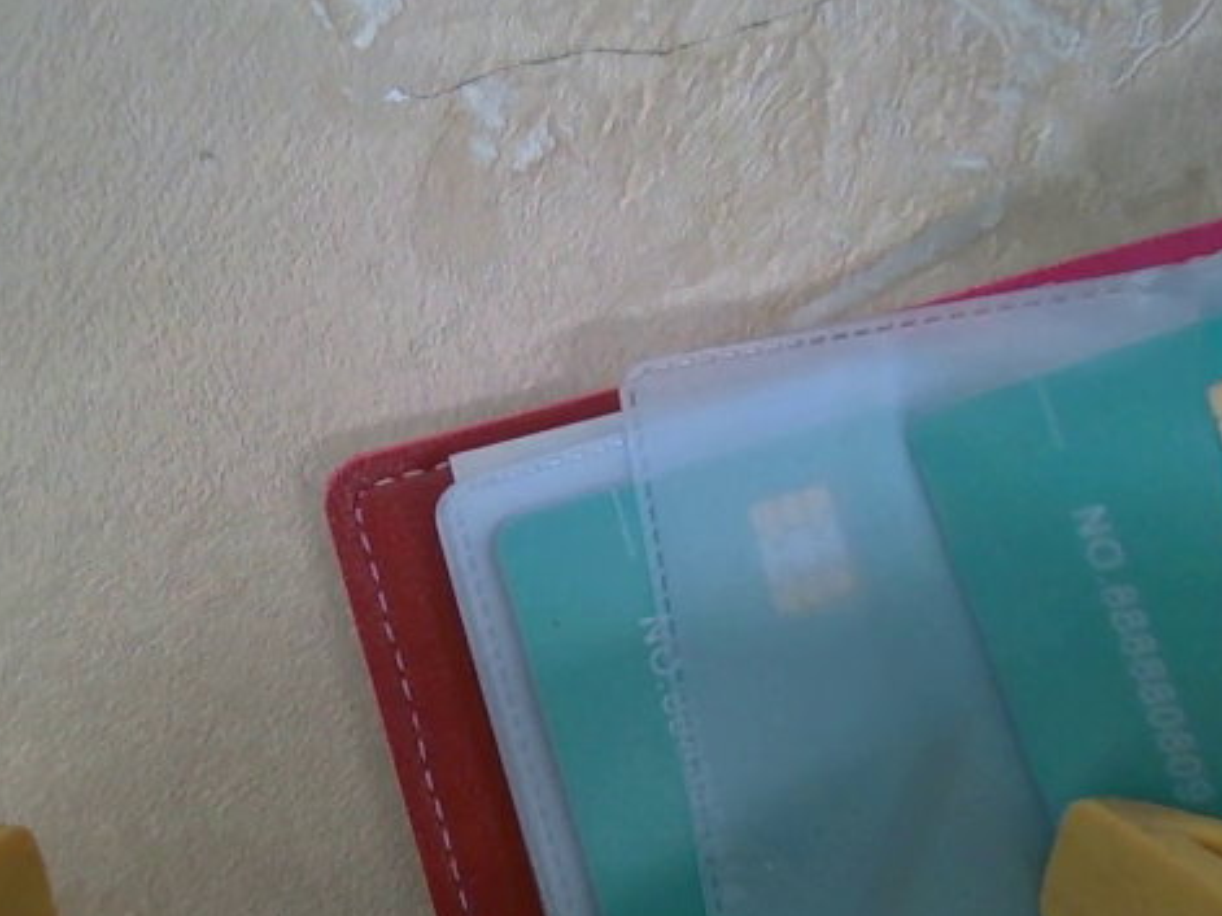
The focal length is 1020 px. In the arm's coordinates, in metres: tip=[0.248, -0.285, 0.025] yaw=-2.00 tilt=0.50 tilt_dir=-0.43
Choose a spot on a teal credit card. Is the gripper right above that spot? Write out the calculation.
Teal credit card: at (1124, 572)
Where the gripper would land: (538, 855)
Offset right in the picture ~ 0.049 m
Offset up in the picture ~ 0.027 m
Picture right, in the arm's axes = (cos(yaw), sin(yaw)) = (cos(-2.00), sin(-2.00)) = (-0.416, -0.909)
Picture up, in the arm's axes = (-sin(yaw), cos(yaw)) = (0.909, -0.416)
Move = offset right * picture right + offset up * picture up = 0.049 * (-0.416, -0.909) + 0.027 * (0.909, -0.416) = (0.004, -0.056) m
New position = tip + move = (0.248, -0.285) + (0.004, -0.056) = (0.252, -0.341) m
Length of the move = sqrt(0.004**2 + (-0.056)**2) = 0.056 m
Lined up (within 0.02 m)? 0.056 >= 0.02, so no
